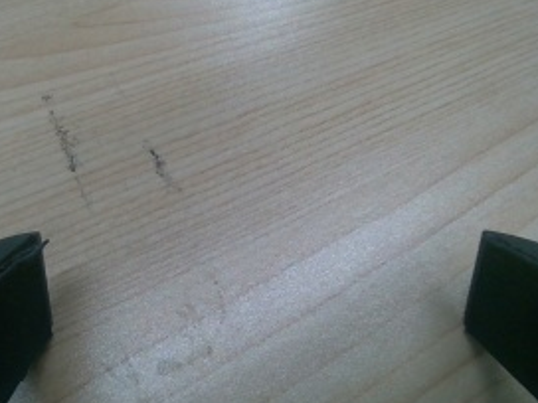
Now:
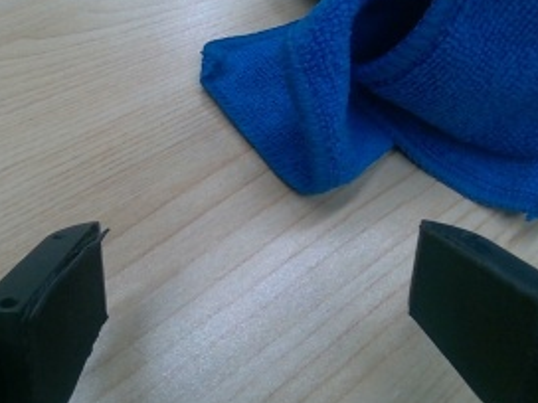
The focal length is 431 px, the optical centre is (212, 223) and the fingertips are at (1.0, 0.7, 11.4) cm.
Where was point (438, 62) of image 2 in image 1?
out of view
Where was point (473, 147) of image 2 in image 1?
out of view
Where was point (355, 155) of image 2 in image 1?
out of view
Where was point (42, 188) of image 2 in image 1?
[295, 140]
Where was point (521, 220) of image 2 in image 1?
out of view
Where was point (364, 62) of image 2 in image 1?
out of view
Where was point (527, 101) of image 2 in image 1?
out of view
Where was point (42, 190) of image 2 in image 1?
[296, 143]
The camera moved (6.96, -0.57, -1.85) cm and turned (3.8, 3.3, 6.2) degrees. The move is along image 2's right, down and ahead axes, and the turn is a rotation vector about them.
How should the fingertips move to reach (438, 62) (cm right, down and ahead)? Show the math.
Match in image 1: out of view, so can't triangulate
Depth ≈ 11.9 cm
Right of the camera = (x − centre x) × depth / focal length = (438 − 212) × 11.9 / 431 = 6.2 cm
Down from the camera = (y − centre y) × depth / focal length = (62 − 223) × 11.9 / 431 = -4.4 cm
Offset = (right, down, depth) − fingertips = (6.2, -4.4, 11.9) − (1.0, 0.7, 11.4) = (5.2, -5.1, 0.5) cm
Between the fingers? no
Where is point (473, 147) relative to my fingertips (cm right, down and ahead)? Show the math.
Match in image 1: out of view, so can't triangulate
Depth ≈ 14.0 cm
Right of the camera = (x − centre x) × depth / focal length = (473 − 212) × 14.0 / 431 = 8.5 cm
Down from the camera = (y − centre y) × depth / focal length = (147 − 223) × 14.0 / 431 = -2.5 cm
Offset = (right, down, depth) − fingertips = (8.5, -2.5, 14.0) − (1.0, 0.7, 11.4) = (7.5, -3.2, 2.6) cm
Between the fingers? no
